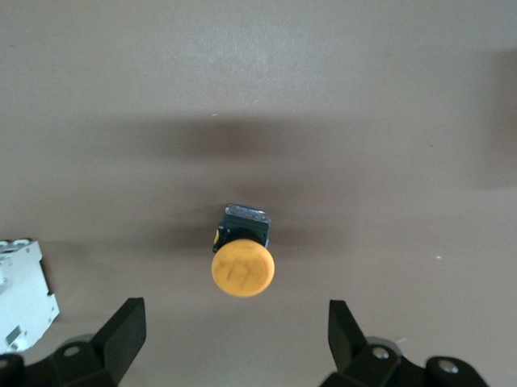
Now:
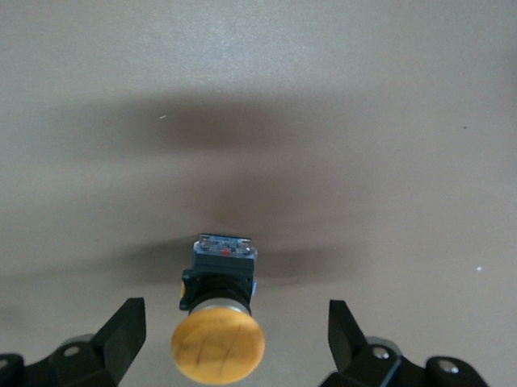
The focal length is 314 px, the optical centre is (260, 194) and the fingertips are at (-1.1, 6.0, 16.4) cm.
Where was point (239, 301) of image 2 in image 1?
[259, 243]
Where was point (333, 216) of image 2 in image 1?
[328, 204]
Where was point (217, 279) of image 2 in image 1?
[242, 231]
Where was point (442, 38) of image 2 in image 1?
[419, 79]
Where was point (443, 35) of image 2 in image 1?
[420, 77]
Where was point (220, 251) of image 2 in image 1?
[244, 215]
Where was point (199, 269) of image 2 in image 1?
[229, 224]
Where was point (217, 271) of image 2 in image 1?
[242, 226]
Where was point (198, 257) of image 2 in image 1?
[228, 216]
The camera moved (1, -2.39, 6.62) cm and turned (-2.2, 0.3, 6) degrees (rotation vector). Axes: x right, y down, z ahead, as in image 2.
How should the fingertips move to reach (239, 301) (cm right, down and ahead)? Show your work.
Same point in image 1: (259, 243)
Lens distortion: small
With the camera's turn undone = (259, 243) rotated by (2.2, -0.3, -6) degrees = (262, 231)
Shift in y = 231 - 301 = -70 px
Pixels from centre = 231 - 194 = 37 px
Depth = (focal length * move down - pixels from centre * move ahead) / shift = (314 * (-2.39) - 37 * 6.62) / (-70) = (-750.46 - 244.94) / (-70) = -995.4 / (-70) = 14.2 cm
Right of the camera = (x - centre x) * depth / focal length = (239 - 260) * 14.2 / 314 = -0.9 cm
Down from the camera = (y - centre y) * depth / focal length = (301 - 194) * 14.2 / 314 = 4.8 cm
Offset = (right, down, depth) - fingertips = (-0.9, 4.8, 14.2) - (-1.1, 6.0, 16.4) = (0.2, -1.2, -2.2) cm
If I closed now, would that point be between the fingertips? maybe
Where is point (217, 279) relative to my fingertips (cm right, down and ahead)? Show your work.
Same point in image 1: (242, 231)
Lens distortion: small
With the camera's turn undone = (242, 231) rotated by (2.2, -0.3, -6) degrees = (244, 221)
Shift in y = 221 - 279 = -58 px
Pixels from centre = 221 - 194 = 27 px
Depth = (focal length * move down - pixels from centre * move ahead) / shift = (314 * (-2.39) - 27 * 6.62) / (-58) = (-750.46 - 178.74) / (-58) = -929.2 / (-58) = 16.0 cm
Right of the camera = (x - centre x) * depth / focal length = (217 - 260) * 16.0 / 314 = -2.2 cm
Down from the camera = (y - centre y) * depth / focal length = (279 - 194) * 16.0 / 314 = 4.3 cm
Offset = (right, down, depth) - fingertips = (-2.2, 4.3, 16.0) - (-1.1, 6.0, 16.4) = (-1.1, -1.7, -0.4) cm
If I closed now, would that point be between the fingertips? maybe
